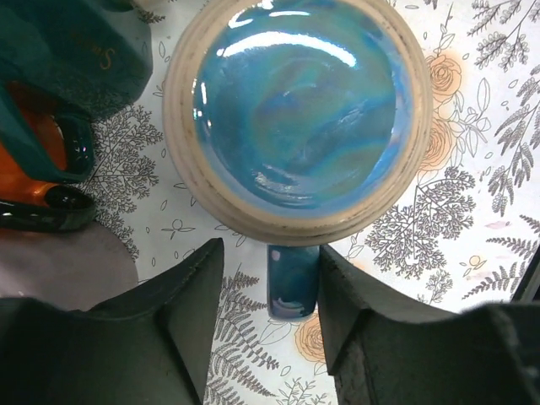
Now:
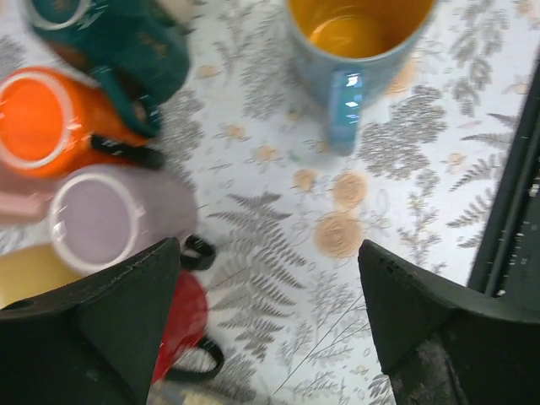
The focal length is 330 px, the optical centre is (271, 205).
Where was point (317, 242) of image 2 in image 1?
[298, 341]
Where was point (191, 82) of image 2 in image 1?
[149, 99]
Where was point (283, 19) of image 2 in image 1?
hidden
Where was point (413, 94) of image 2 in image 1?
[445, 176]
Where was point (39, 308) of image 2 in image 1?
on the gripper
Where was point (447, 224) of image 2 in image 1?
hidden
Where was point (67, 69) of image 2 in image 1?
out of view
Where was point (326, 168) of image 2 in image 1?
hidden
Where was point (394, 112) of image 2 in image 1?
[420, 195]
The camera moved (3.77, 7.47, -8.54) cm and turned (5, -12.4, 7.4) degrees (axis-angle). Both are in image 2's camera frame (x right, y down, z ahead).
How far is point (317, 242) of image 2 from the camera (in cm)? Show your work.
In image 1: (298, 341)
Lens distortion: small
Corrected for the turn = (298, 341) rotated by (-5, 12.4, -7.4) degrees = (396, 374)
Disparity in y = 374 - 242 = 132 px
Pixels from centre = 374 - 205 = 169 px
Depth = (focal length * move down - pixels from centre * move ahead) / disparity = (330 * 7.47 - 169 * (-8.54)) / 132 = (2465.1 - (-1443.26)) / 132 = 3908.36 / 132 = 29.6 cm
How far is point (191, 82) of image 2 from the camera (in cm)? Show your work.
In image 1: (149, 99)
Lens distortion: small
Corrected for the turn = (149, 99) rotated by (-5, 12.4, -7.4) degrees = (217, 146)
Disparity in y = 146 - 82 = 64 px
Pixels from centre = 146 - 205 = -59 px
Depth = (focal length * move down - pixels from centre * move ahead) / disparity = (330 * 7.47 - (-59) * (-8.54)) / 64 = (2465.1 - 503.86) / 64 = 1961.24 / 64 = 30.6 cm
